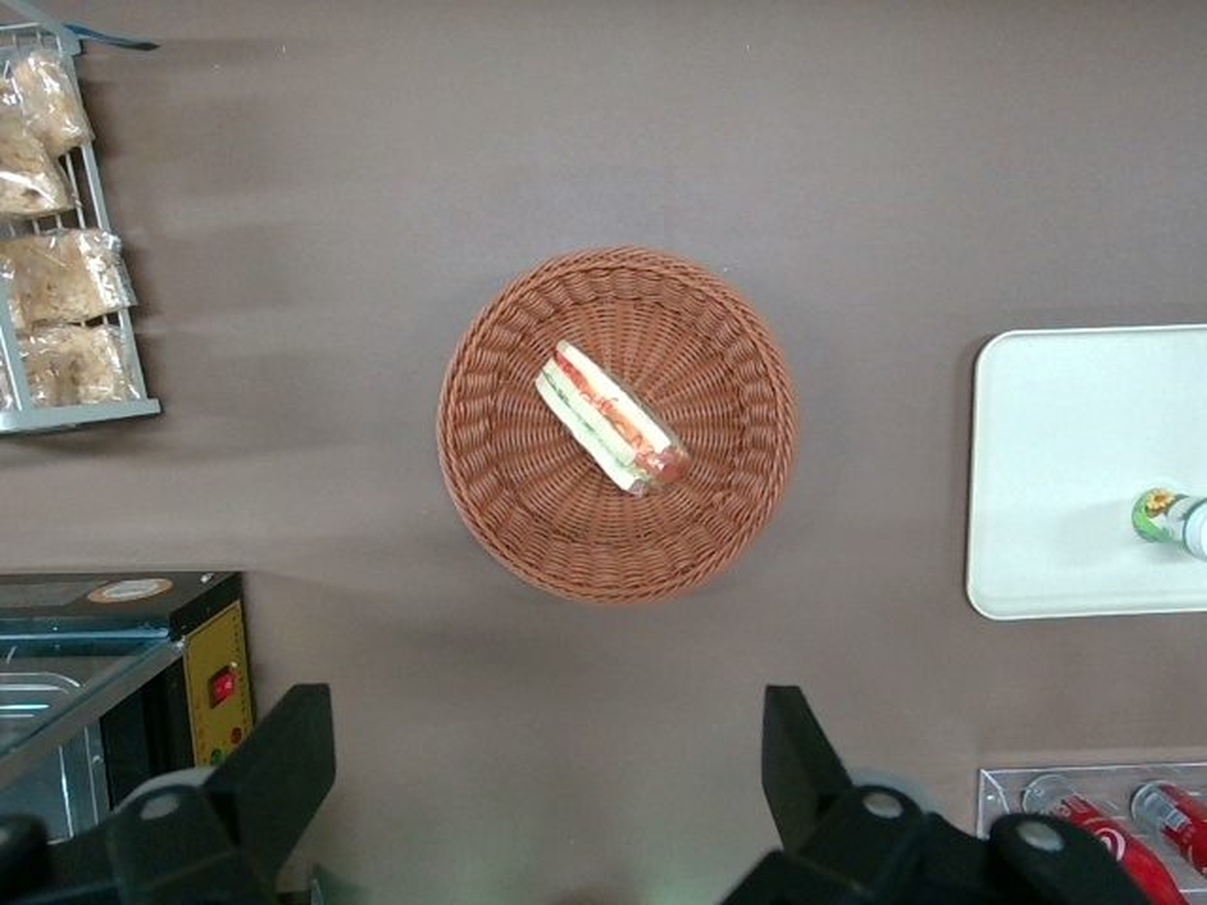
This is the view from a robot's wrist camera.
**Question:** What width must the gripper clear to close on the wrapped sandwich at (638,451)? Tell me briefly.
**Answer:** Approximately 5.4 cm.

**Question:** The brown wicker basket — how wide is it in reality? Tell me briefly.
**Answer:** Approximately 28.2 cm.

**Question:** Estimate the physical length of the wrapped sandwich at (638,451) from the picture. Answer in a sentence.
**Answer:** I'd put the wrapped sandwich at (638,451) at 13.4 cm.

